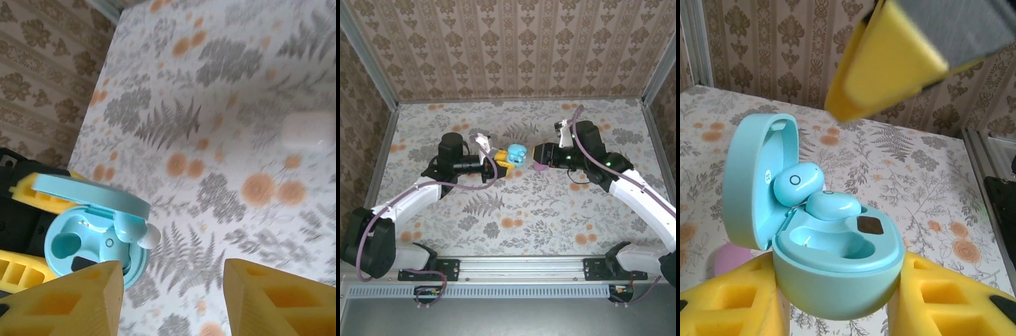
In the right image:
Which is farther out, the teal charging case at 837,263 or point 926,231?
=> point 926,231
Tell me how far into the scene point 955,116 sits, measured from the camera. I need it in metres.
=> 0.710 m
Looking at this photo, what's the depth of point 895,59 in metres?
=> 0.108 m
If you stretched a string from the teal charging case at 837,263 straight to point 895,59, how long would it be in metres?
=> 0.081 m
Camera distance of point 828,140 in metres?
=> 0.581 m
What is the distance between point 877,197 and point 865,318, measured point to point in metres?
=> 0.204 m
how far away is point 865,318 from the camera in this shot
I need it in metres.
=> 0.303 m
How far does the camera sit from point 877,197 in metres?
=> 0.466 m
